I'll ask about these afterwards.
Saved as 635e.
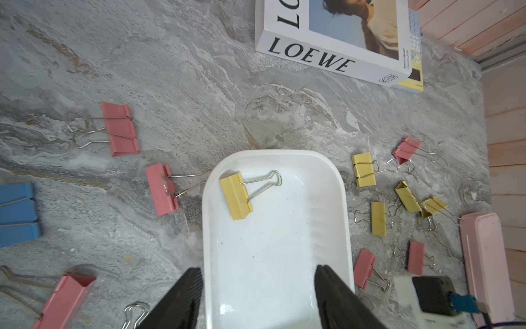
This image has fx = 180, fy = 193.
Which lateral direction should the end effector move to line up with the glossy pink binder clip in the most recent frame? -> left
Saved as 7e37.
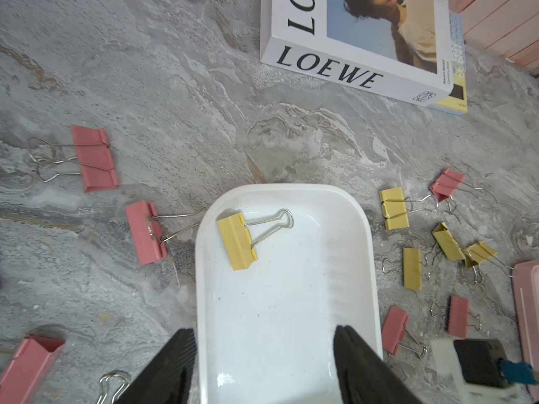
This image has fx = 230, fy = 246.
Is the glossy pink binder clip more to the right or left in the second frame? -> left
